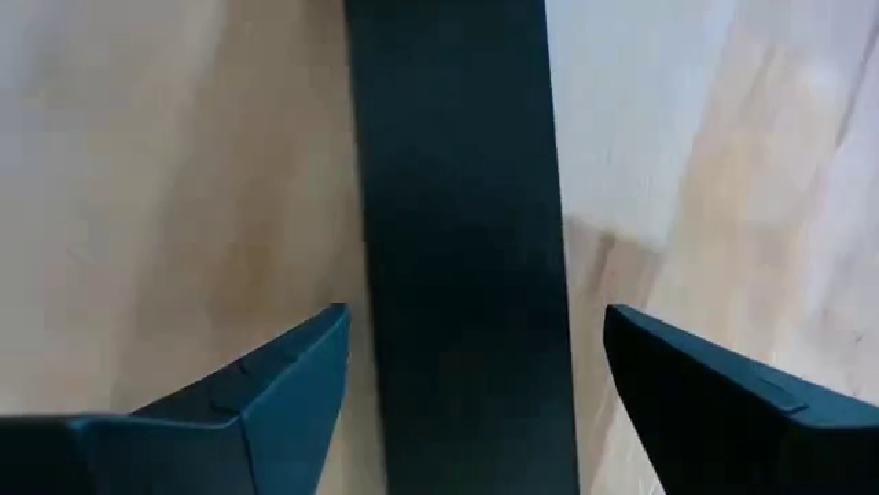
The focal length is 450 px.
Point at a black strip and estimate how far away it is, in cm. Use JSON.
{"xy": [449, 61], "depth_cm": 11.4}
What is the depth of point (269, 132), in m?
0.110
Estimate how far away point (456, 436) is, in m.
0.118
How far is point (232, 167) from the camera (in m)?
0.109
